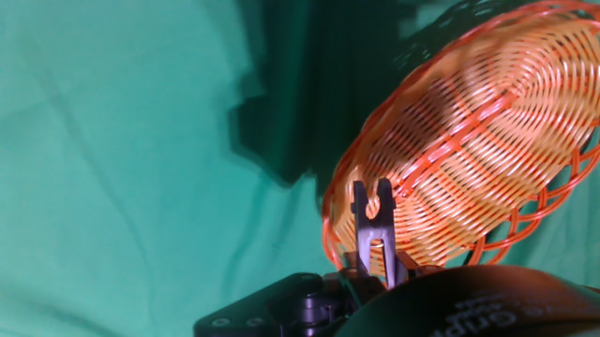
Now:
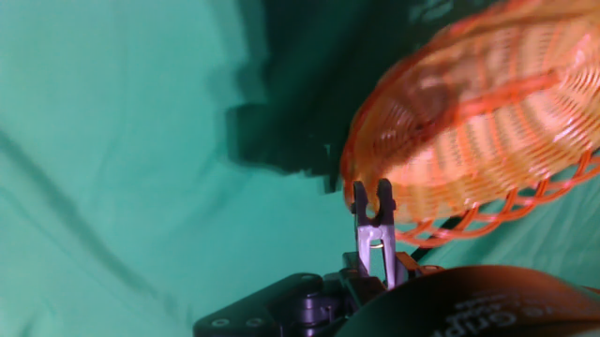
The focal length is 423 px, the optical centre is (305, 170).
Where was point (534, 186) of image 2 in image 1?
[535, 198]
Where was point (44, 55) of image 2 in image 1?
[78, 250]
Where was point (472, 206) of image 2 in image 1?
[479, 236]
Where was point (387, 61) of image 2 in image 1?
[343, 147]
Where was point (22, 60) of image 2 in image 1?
[65, 259]
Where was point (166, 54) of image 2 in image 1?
[163, 215]
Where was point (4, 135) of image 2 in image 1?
[73, 312]
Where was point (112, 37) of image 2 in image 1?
[119, 220]
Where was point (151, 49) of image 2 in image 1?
[150, 216]
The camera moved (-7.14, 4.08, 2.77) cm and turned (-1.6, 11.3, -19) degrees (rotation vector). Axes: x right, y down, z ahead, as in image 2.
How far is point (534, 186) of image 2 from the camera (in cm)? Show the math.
Match in image 1: (535, 198)
Lens distortion: small
Corrected for the turn = (535, 198) rotated by (1.6, -11.3, 19) degrees = (420, 239)
Disparity in x = 420 - 534 = -114 px
Pixels from centre = 420 - 305 = 115 px
Depth = (focal length * move right - pixels from centre * move ahead) / disparity = (423 * (-7.14) - 115 * 2.77) / (-114) = (-3020.22 - 318.55) / (-114) = -3338.77 / (-114) = 29.3 cm
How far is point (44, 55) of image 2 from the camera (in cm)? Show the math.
Match in image 1: (78, 250)
Lens distortion: small
Corrected for the turn = (78, 250) rotated by (1.6, -11.3, 19) degrees = (-56, 144)
Disparity in x = -56 - 44 = -100 px
Pixels from centre = -56 - 305 = -361 px
Depth = (focal length * move right - pixels from centre * move ahead) / disparity = (423 * (-7.14) - (-361) * 2.77) / (-100) = (-3020.22 - (-999.97)) / (-100) = -2020.25 / (-100) = 20.2 cm
